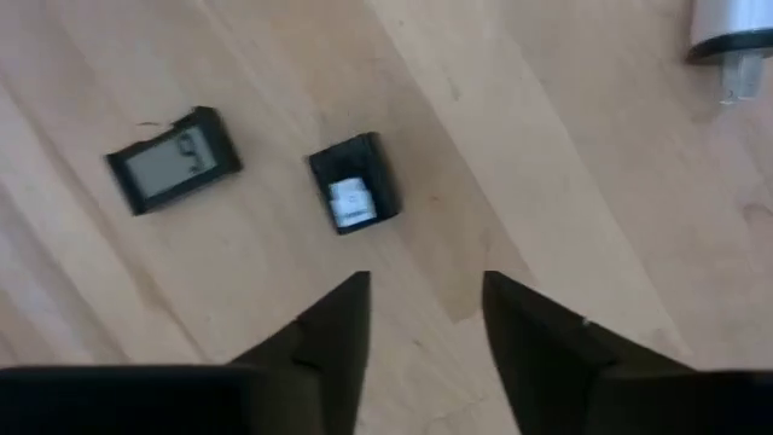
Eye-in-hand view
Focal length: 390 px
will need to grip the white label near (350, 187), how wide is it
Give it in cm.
about 1.8 cm
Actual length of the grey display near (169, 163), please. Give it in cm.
about 6.3 cm
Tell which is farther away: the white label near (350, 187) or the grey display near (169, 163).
the grey display
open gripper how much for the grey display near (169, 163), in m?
about 0.031 m
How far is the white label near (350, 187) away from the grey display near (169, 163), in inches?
about 4.0 in
